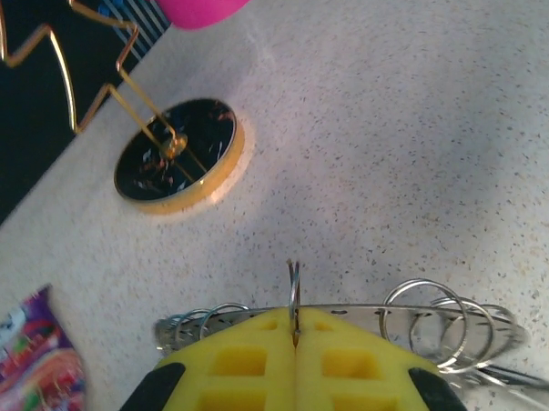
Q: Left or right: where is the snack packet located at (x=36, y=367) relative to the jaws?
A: left
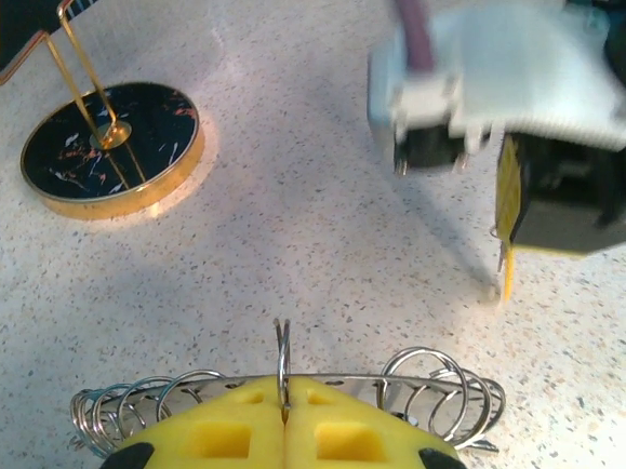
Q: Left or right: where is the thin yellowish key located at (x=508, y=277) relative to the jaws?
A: right
